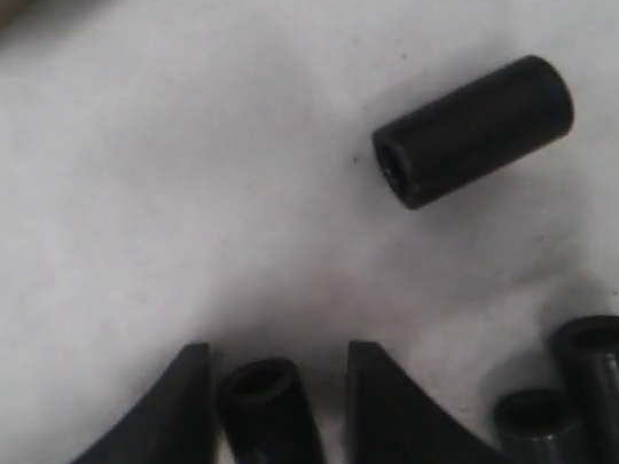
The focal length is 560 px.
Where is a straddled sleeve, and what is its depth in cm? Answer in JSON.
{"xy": [274, 445], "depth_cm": 10.4}
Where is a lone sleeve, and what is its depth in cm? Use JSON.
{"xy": [477, 130], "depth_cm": 10.3}
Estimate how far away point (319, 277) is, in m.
0.118
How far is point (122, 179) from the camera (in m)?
0.110
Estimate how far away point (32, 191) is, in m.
0.108
